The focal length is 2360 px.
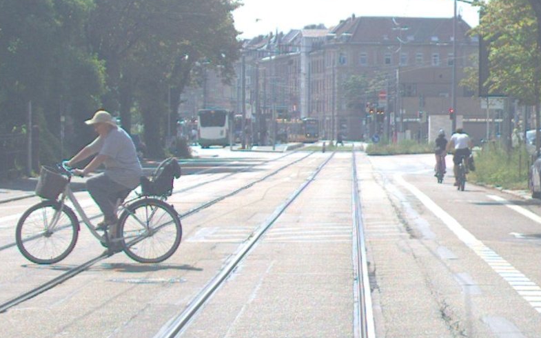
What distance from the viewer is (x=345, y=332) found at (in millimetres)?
17652

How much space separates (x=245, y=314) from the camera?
19182mm

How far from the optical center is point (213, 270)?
2501cm

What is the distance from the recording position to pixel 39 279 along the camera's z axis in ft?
77.4

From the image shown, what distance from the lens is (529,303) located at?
68.0ft

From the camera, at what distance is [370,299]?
69.1ft

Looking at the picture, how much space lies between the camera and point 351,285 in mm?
22960

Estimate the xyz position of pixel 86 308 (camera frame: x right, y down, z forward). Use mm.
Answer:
(-1532, 1157, 19863)

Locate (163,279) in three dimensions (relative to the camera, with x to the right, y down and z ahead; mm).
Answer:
(-1064, 1092, 23707)

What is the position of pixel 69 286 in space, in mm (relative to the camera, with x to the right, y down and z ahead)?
(-1923, 1123, 22823)

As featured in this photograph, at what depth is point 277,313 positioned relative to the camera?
1919cm

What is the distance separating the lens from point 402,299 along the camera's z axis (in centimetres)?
2112
